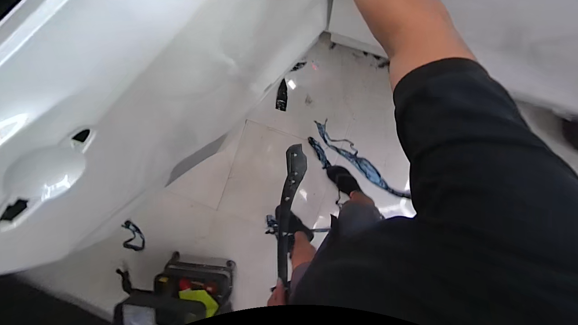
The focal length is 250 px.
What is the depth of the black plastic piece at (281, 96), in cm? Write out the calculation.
Opposite edges: (284, 78), (280, 110)
Physical size ≈ 19.7 cm
Size in pixels = √((284 - 280)² + (110 - 78)²) = 32 px
Distance from the camera = focal length × physical size / size in pixels = 250 × 19.7 / 32 = 153.9 cm
